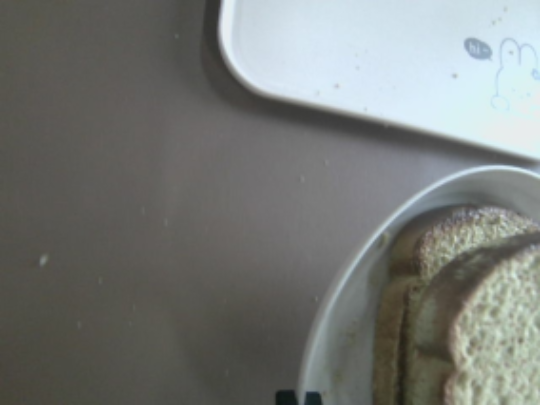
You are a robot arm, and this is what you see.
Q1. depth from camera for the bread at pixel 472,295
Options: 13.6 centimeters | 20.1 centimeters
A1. 13.6 centimeters

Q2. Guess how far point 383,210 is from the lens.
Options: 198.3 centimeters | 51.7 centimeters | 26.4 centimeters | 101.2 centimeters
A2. 26.4 centimeters

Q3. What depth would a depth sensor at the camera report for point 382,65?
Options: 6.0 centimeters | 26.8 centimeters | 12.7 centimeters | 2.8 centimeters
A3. 26.8 centimeters

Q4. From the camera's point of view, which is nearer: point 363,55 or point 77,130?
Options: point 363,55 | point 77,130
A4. point 77,130

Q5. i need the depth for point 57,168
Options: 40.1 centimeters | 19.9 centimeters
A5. 19.9 centimeters

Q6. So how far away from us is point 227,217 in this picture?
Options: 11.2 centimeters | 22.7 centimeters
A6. 22.7 centimeters

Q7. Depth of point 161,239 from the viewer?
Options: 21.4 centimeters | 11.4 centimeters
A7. 21.4 centimeters

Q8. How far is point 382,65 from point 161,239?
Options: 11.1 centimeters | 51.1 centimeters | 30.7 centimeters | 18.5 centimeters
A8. 18.5 centimeters

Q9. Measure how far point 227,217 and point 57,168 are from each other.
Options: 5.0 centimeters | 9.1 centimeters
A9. 9.1 centimeters

